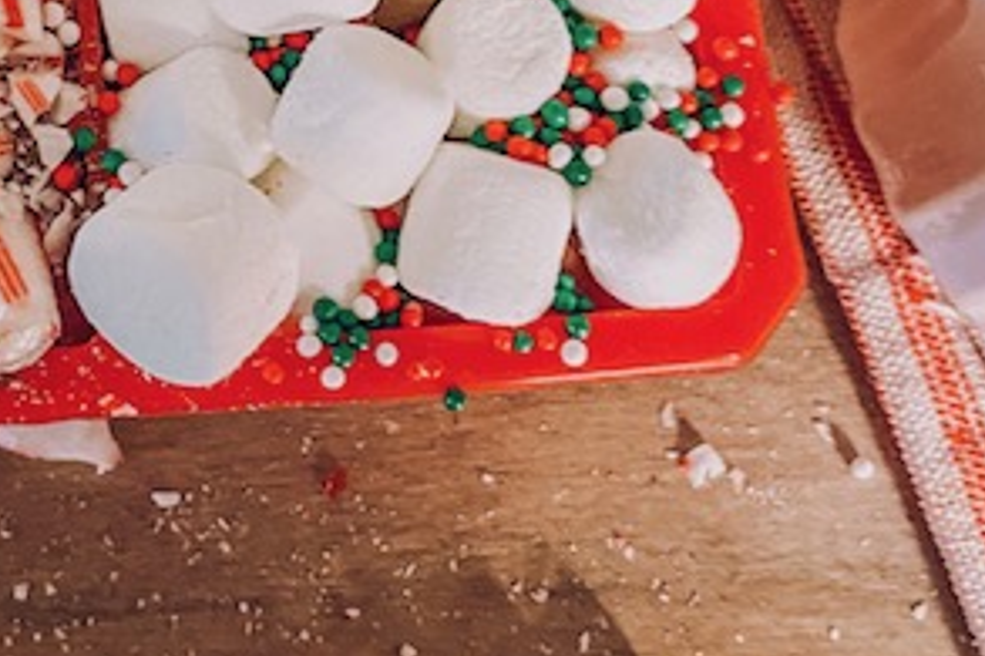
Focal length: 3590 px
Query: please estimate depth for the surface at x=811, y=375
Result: About 33.3 cm.
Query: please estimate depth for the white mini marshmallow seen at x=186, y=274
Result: About 29.9 cm.
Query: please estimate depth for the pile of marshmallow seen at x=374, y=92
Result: About 30.3 cm.
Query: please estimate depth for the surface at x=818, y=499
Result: About 33.0 cm.
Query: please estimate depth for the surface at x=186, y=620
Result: About 32.2 cm.
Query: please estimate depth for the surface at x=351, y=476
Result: About 32.7 cm.
